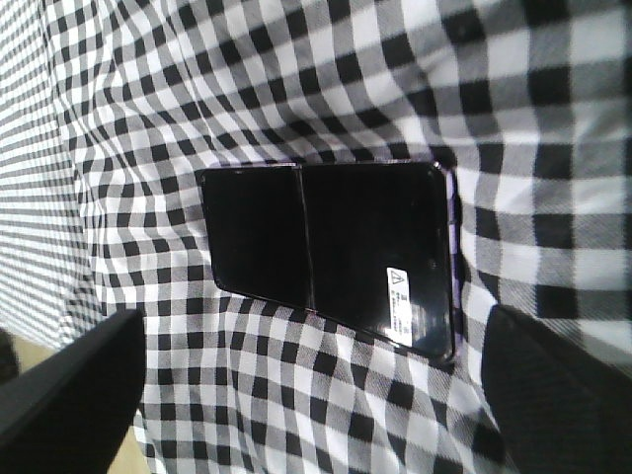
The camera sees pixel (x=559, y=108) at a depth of 12.9cm.
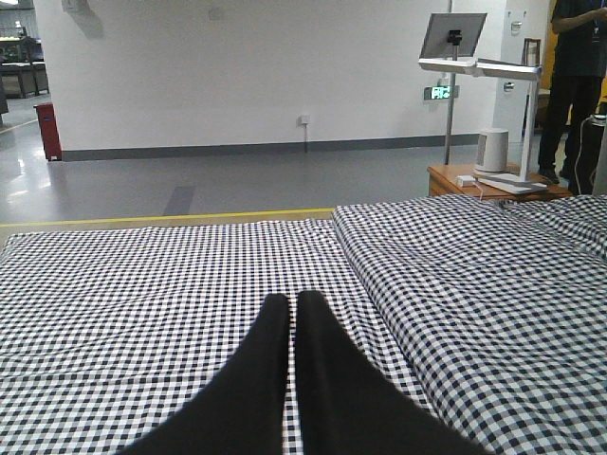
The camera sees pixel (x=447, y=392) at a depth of 70.6cm.
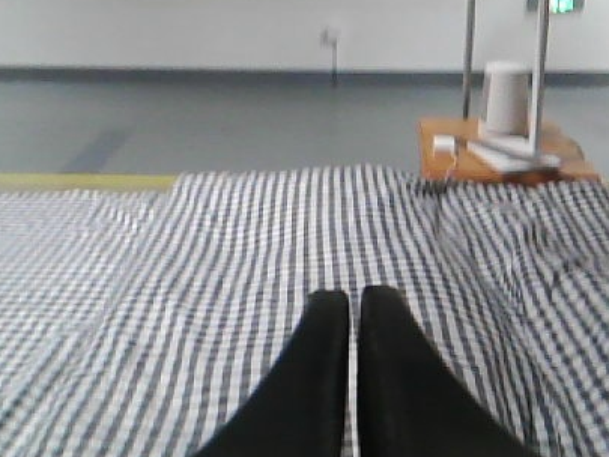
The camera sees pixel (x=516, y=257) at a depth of 112.2cm.
